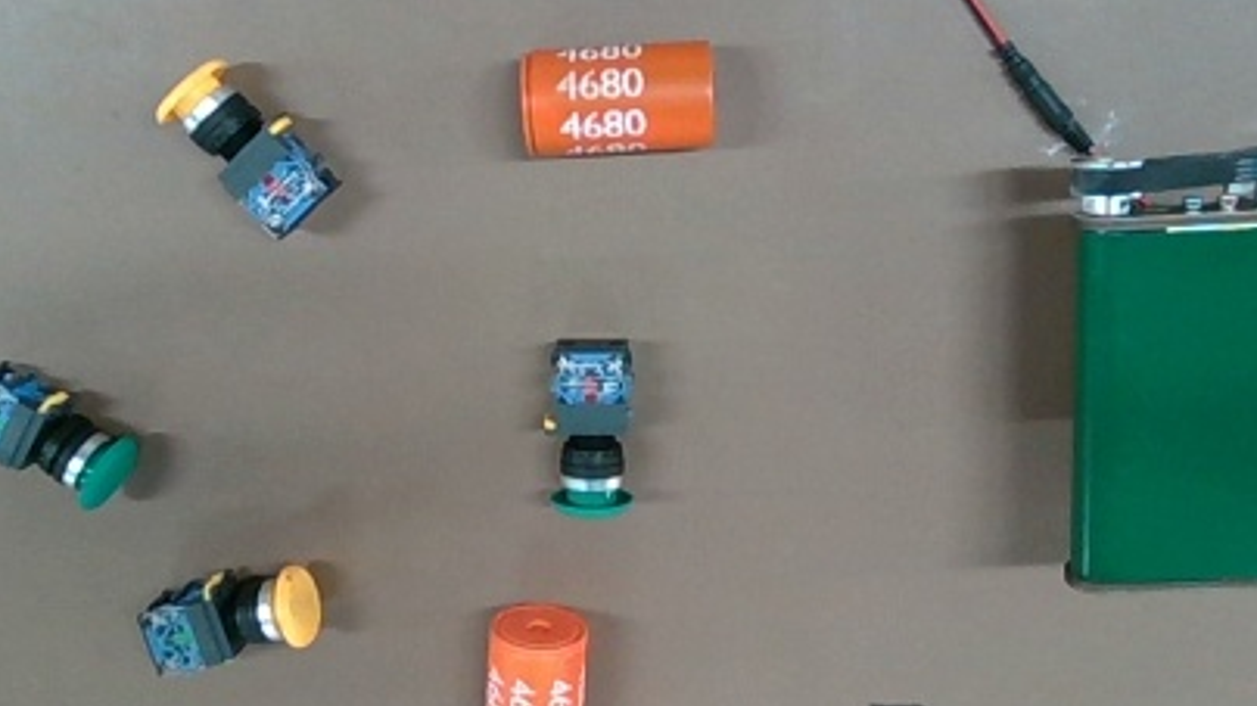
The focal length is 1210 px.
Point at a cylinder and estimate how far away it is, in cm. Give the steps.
Pixel: (630, 97)
Endpoints: (521, 104), (710, 94)
Size in the image = sqrt((710 - 521)^2 + (104 - 94)^2) = 189 px
True size ≈ 7.8 cm
Depth = focal length * true size / size in the image = 1210 * 7.8 / 189 = 49.9 cm
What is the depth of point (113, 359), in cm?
57.4
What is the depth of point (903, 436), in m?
0.563
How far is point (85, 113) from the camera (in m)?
0.551
